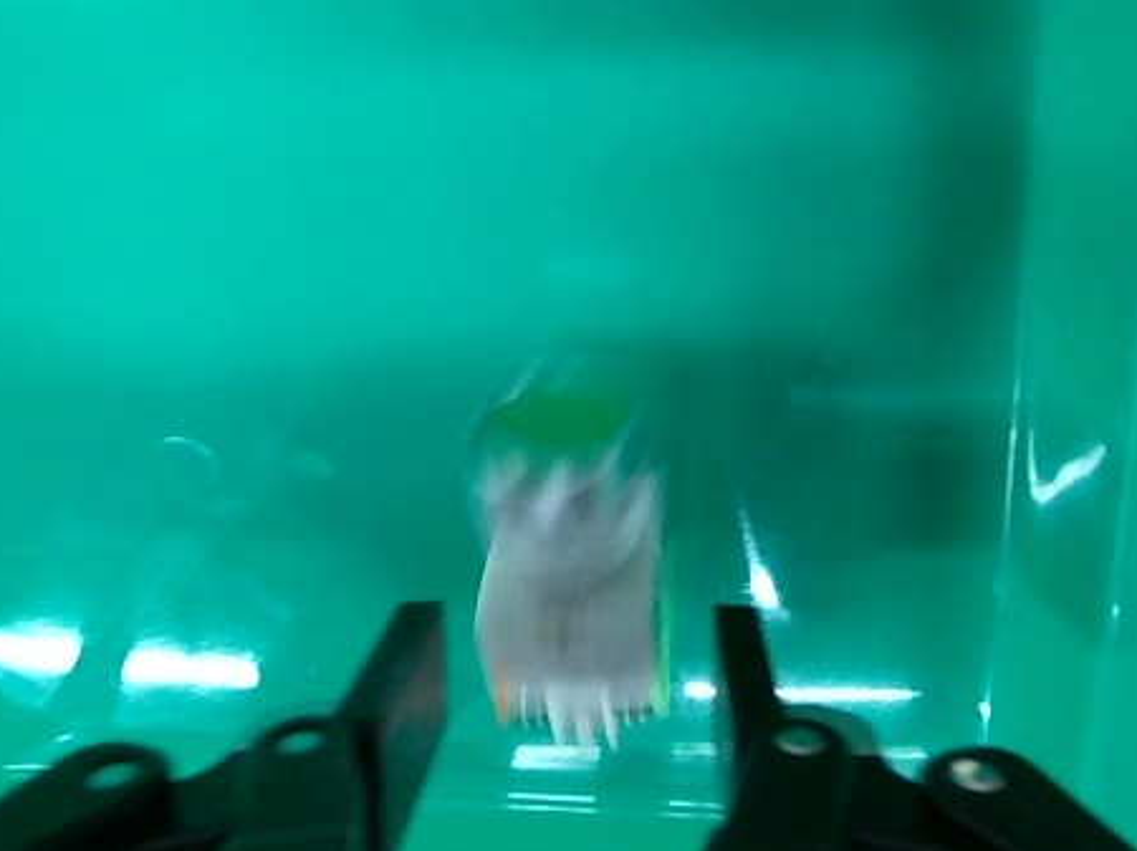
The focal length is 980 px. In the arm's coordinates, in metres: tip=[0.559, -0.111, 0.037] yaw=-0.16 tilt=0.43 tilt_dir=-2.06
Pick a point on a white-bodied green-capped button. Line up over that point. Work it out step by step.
White-bodied green-capped button: pixel (567, 544)
Where the gripper would land: (594, 579)
Gap right in the image ≈ -0.005 m
Gap up in the image ≈ 0.006 m
Image right, in the arm's axes = (cos(yaw), sin(yaw)) = (cos(-0.16), sin(-0.16)) = (0.987, -0.159)
Image up, in the arm's axes = (-sin(yaw), cos(yaw)) = (0.159, 0.987)
Move = gap right * image right + gap up * image up = -0.005 * (0.987, -0.159) + 0.006 * (0.159, 0.987) = (-0.004, 0.007) m
Goal = tip + move = (0.559, -0.111) + (-0.004, 0.007) = (0.555, -0.104) m
Distance to move = sqrt((-0.004)^2 + 0.007^2) = 0.008 m
Lined up before the move (within 0.02 m)? 0.008 < 0.02, so yes
